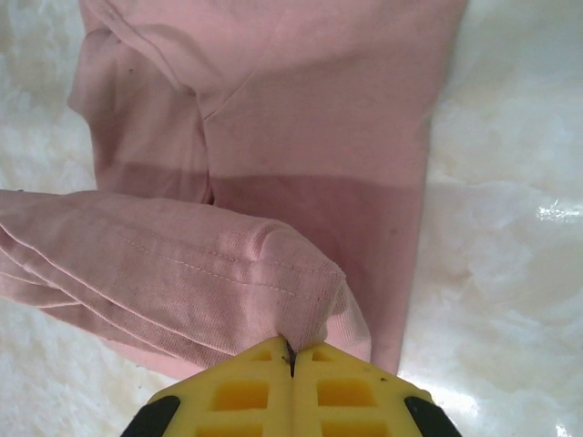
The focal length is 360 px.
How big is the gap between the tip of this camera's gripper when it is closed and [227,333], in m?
0.020

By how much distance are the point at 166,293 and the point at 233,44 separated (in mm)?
139

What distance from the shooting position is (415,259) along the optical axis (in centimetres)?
18.1

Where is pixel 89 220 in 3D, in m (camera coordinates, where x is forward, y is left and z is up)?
(0.139, 0.079, 0.001)

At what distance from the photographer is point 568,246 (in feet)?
0.499

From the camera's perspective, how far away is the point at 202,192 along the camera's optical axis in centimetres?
21.4

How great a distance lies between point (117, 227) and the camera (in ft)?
0.441

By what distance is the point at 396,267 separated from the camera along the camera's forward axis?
182 mm

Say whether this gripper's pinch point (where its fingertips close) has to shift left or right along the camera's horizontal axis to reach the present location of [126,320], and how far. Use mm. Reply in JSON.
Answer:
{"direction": "left", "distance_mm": 55}

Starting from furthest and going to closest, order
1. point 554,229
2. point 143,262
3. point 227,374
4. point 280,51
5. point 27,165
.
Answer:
point 27,165
point 280,51
point 554,229
point 143,262
point 227,374

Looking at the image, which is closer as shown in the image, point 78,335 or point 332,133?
point 332,133

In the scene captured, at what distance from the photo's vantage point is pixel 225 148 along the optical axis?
0.657 feet

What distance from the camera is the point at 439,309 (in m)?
0.180

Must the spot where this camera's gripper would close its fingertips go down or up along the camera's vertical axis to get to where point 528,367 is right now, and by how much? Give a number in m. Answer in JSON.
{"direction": "down", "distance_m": 0.033}

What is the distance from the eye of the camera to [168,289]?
111mm

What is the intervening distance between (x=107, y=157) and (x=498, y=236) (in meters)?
0.240

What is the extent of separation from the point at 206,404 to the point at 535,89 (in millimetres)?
169

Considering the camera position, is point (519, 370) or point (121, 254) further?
point (519, 370)

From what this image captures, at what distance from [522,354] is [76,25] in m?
0.346

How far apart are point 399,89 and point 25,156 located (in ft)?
1.046

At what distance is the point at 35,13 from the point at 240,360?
329 millimetres

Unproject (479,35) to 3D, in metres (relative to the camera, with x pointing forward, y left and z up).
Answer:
(0.153, -0.081, 0.080)

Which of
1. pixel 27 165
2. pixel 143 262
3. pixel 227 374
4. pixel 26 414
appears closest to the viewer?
pixel 227 374

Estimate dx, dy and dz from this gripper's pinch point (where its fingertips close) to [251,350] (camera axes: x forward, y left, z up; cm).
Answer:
(-0.9, 1.0, 0.5)

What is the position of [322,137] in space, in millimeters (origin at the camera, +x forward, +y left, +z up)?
(184, -16, 43)

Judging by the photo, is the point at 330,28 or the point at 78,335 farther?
the point at 78,335

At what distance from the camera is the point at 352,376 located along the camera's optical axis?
0.070m
